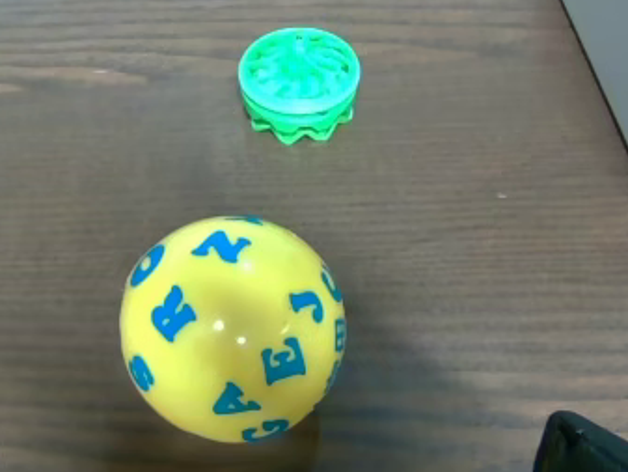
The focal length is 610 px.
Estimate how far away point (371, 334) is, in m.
0.21
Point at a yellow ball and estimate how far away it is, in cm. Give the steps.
Position in the image: (230, 305)
Endpoints: (233, 217), (233, 441)
Span in pixels = 441 - 217 = 224 px
True span ≈ 6.1 cm
Depth = focal length · true span / span in pixels = 610 · 6.1 / 224 = 16.6 cm
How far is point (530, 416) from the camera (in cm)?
19.5
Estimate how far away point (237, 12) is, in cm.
32.2
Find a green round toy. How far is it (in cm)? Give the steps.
Position in the image: (300, 68)
Endpoints: (241, 86), (356, 86)
Span in pixels = 356 - 241 = 115 px
True span ≈ 4.8 cm
Depth = focal length · true span / span in pixels = 610 · 4.8 / 115 = 25.5 cm
